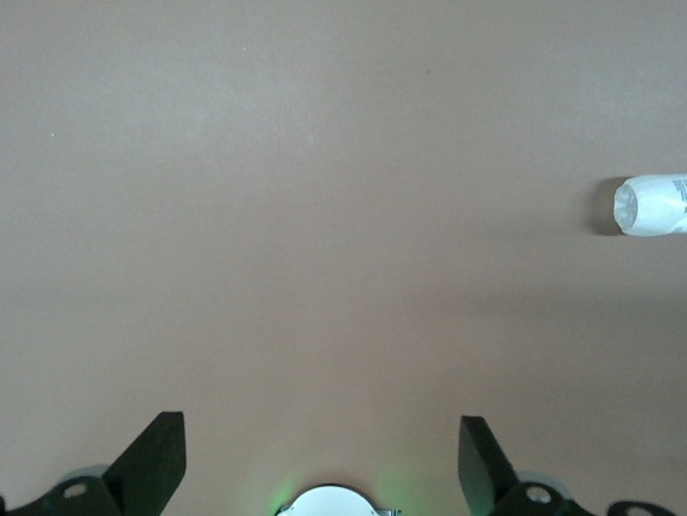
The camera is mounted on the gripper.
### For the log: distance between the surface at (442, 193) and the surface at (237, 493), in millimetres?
~566 mm.

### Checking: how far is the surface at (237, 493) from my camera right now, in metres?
~0.739 m.

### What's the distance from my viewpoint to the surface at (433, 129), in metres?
~0.600 m.

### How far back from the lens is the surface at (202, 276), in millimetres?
~664 mm.

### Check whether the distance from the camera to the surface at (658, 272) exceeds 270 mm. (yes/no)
Yes.

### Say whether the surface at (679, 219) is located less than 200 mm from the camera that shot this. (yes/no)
No.

